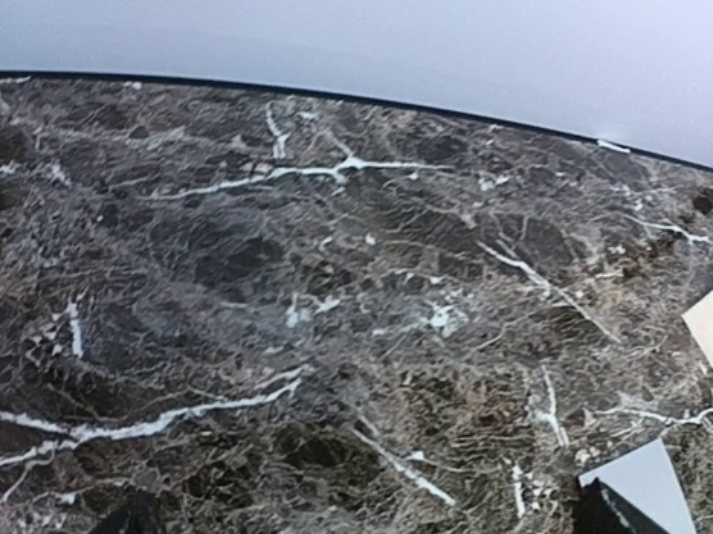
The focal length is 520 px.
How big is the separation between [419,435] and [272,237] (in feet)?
0.59

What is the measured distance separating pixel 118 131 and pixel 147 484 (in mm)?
281

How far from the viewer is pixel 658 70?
577mm

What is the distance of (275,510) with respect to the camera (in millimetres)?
286

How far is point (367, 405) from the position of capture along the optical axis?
1.125ft

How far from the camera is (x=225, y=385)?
31.9 cm

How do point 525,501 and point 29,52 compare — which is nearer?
point 525,501

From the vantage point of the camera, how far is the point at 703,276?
563 millimetres

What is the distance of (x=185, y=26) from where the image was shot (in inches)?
16.88

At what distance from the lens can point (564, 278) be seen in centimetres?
47.2

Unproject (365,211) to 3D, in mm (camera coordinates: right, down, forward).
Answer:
(8, -46, 436)

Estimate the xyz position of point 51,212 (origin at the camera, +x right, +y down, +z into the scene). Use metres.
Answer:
(-0.224, -0.038, 0.339)

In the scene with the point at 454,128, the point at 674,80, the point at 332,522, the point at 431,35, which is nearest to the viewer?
the point at 332,522

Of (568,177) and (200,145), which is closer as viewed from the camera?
(200,145)

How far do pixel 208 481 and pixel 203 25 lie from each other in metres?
0.38

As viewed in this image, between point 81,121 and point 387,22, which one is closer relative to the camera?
point 81,121

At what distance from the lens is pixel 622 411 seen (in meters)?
0.41

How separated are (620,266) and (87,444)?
0.51m

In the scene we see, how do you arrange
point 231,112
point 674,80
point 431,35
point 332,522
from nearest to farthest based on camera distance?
point 332,522 < point 231,112 < point 431,35 < point 674,80

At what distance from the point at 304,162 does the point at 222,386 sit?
212 mm

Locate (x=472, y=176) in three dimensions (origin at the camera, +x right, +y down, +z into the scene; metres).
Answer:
(0.115, -0.090, 0.507)

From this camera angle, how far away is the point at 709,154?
2.492 ft

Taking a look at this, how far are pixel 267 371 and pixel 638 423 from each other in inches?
12.76
